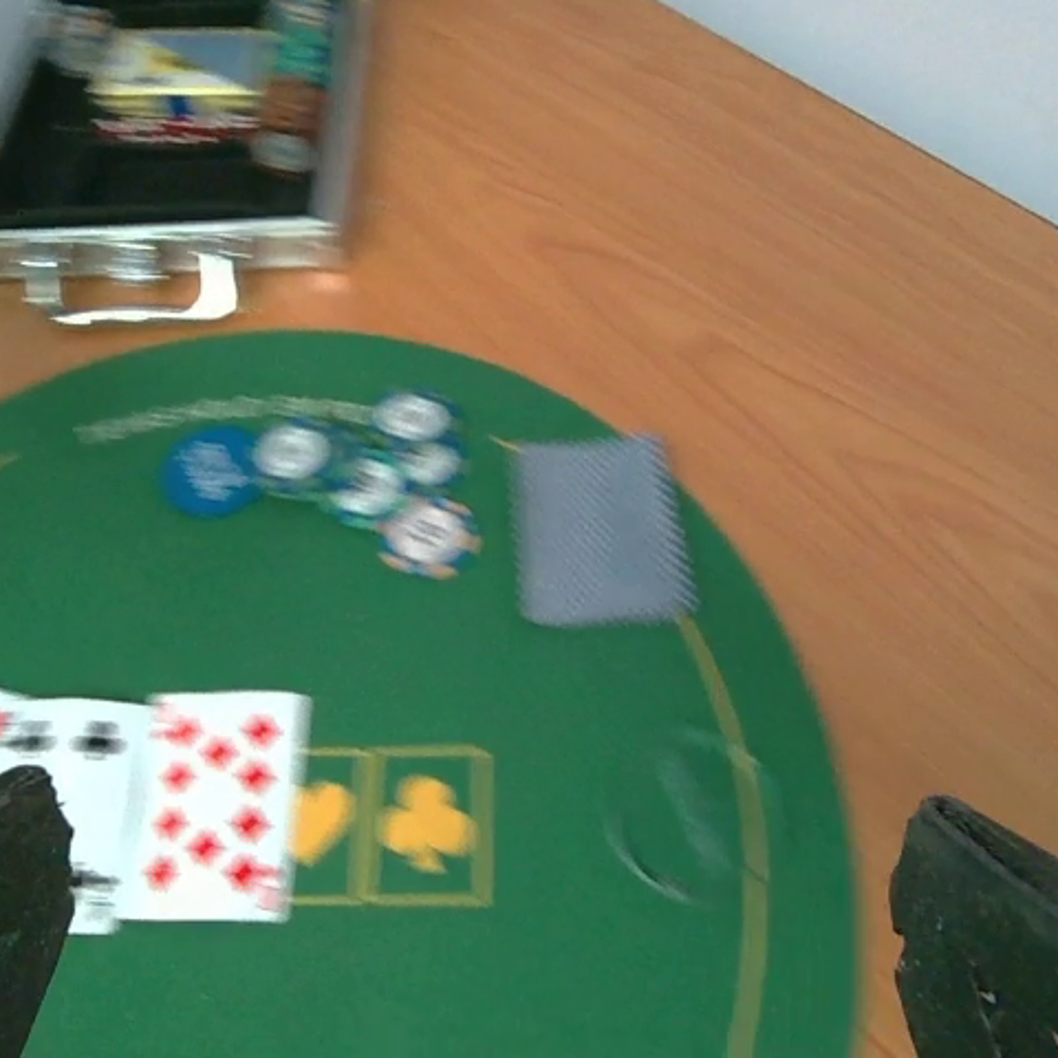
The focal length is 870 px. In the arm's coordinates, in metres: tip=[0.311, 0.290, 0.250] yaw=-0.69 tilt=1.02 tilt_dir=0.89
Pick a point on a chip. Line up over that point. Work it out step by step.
Chip: at (430, 538)
Spot straight below the gripper: (511, 964)
Gap right in the image ≈ -0.032 m
Gap up in the image ≈ 0.167 m
Image right, in the arm's axes = (cos(yaw), sin(yaw)) = (cos(-0.69), sin(-0.69)) = (0.771, -0.637)
Image up, in the arm's axes = (-sin(yaw), cos(yaw)) = (0.637, 0.771)
Move = gap right × image right + gap up × image up = -0.032 × (0.771, -0.637) + 0.167 × (0.637, 0.771) = (0.082, 0.149) m
Target = tip + move = (0.311, 0.290) + (0.082, 0.149) = (0.393, 0.439) m
Length of the move = √(0.082² + 0.149²) = 0.170 m
Lined up before the move (within 0.02 m)? 0.170 ≥ 0.02, so no
